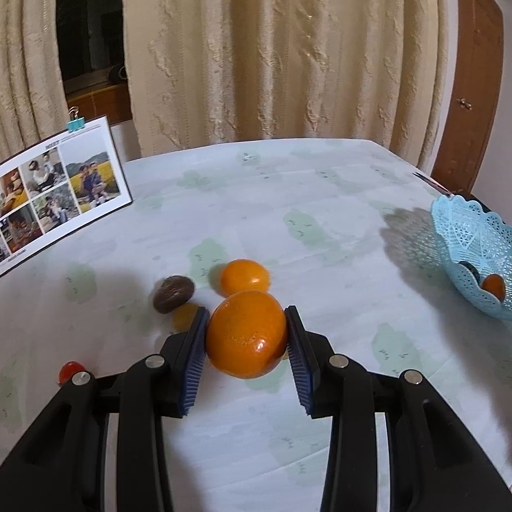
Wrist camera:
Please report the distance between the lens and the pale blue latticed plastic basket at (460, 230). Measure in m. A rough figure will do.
0.28 metres
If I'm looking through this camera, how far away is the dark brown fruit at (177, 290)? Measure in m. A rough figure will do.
0.20 metres
